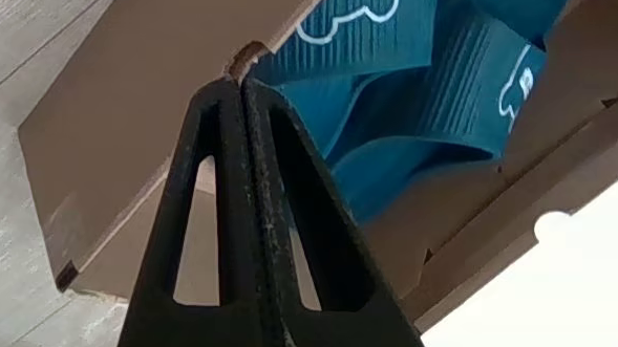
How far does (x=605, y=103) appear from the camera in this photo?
0.454 meters

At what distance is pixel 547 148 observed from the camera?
462 mm

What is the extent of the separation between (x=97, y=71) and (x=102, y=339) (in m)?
0.307

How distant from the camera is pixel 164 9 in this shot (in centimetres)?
30.8

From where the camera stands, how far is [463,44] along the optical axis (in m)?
0.395

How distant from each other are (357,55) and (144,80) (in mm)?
107

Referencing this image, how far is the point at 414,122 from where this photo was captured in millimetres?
401

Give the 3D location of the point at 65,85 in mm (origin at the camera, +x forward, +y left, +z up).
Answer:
(353, 132, 47)

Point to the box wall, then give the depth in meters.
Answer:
(179, 50), 0.288 meters

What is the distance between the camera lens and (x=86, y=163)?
0.309 metres

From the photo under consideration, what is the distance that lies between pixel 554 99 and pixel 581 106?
1.6cm

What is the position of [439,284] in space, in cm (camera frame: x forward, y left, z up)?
(44.3, -7.6, -6.7)

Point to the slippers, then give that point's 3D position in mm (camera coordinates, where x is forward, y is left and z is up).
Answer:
(410,50), at (363, -50, 63)

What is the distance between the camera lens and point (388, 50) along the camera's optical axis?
1.160ft

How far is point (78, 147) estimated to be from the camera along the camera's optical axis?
12.62 inches
